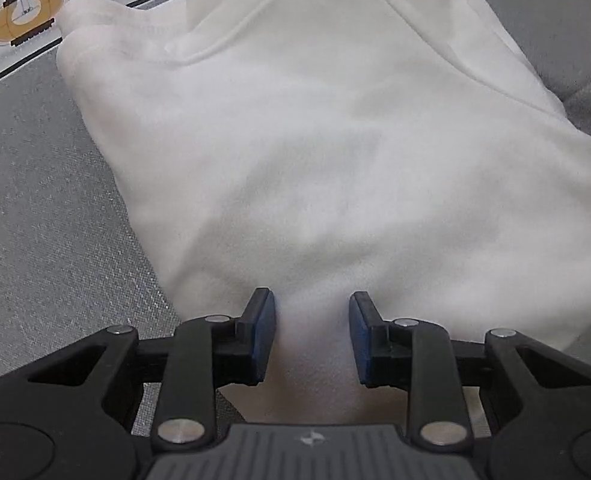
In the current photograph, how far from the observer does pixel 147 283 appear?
0.677 feet

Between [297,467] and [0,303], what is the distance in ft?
0.679

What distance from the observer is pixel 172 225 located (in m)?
0.161

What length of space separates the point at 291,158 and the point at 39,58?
0.188 meters

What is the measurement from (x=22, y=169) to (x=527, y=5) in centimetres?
36.1

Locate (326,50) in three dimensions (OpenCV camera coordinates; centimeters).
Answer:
(1.3, -8.4, 18.6)

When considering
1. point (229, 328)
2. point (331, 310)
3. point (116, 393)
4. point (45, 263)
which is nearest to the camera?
point (116, 393)

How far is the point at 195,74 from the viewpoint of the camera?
0.592 ft

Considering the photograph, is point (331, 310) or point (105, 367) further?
point (331, 310)

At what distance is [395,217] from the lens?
16.5cm

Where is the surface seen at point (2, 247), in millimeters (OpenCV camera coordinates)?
(-157, 8, 202)

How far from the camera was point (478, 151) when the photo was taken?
0.174m

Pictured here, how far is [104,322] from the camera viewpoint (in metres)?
0.200

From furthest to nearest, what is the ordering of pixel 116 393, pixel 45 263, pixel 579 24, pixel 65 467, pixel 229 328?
pixel 579 24 > pixel 45 263 > pixel 229 328 > pixel 116 393 > pixel 65 467

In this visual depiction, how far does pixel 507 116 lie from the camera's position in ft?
0.586

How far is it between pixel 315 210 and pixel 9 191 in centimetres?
17.1

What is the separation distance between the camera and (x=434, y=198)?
0.168 metres

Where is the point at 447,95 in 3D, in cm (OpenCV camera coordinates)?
(6.8, -6.3, 18.3)

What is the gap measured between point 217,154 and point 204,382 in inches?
4.05

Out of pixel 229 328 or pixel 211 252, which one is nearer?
pixel 229 328

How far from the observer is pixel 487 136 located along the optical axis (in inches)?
6.93

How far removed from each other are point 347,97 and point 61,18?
0.480 ft
